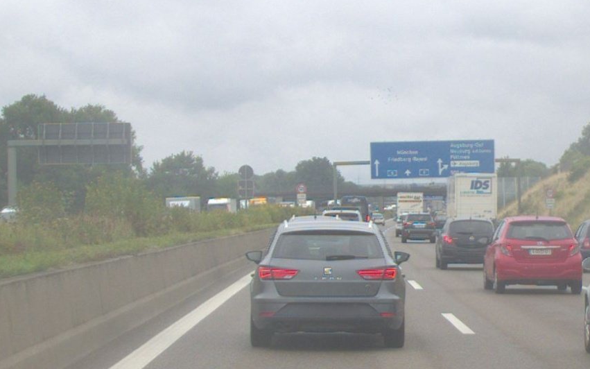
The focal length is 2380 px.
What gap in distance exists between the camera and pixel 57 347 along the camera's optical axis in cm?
2110

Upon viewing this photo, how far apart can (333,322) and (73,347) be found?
339cm

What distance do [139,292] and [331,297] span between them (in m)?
5.59

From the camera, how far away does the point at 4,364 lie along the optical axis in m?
17.9

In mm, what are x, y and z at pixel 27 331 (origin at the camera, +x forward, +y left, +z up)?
(19546, 2200, -1195)

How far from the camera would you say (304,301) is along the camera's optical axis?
2462 centimetres

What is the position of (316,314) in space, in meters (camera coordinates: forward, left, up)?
(24.41, -0.22, -1.33)

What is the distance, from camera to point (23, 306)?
1934 centimetres

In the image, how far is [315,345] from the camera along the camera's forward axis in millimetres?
26419

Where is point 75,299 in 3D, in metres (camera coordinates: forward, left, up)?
(23.15, 2.14, -1.11)

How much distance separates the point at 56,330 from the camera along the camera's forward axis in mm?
21229

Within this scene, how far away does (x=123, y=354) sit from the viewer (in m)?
24.6

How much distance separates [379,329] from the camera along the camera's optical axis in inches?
968

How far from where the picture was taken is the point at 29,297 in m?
20.0
